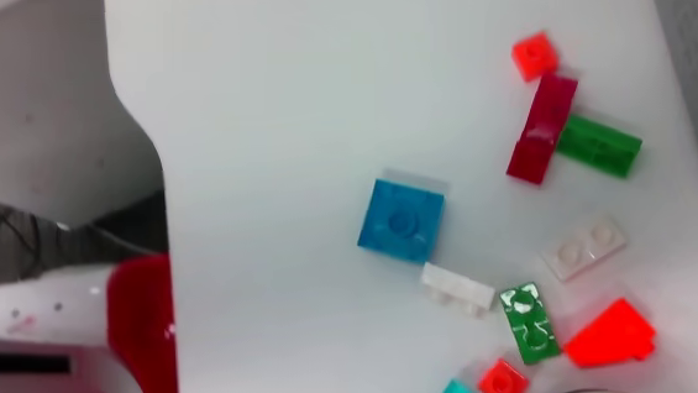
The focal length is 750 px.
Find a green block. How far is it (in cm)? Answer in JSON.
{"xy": [528, 319], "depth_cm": 31.2}
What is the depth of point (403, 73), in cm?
35.4
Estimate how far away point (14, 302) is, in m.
0.845
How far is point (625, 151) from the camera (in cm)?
31.9
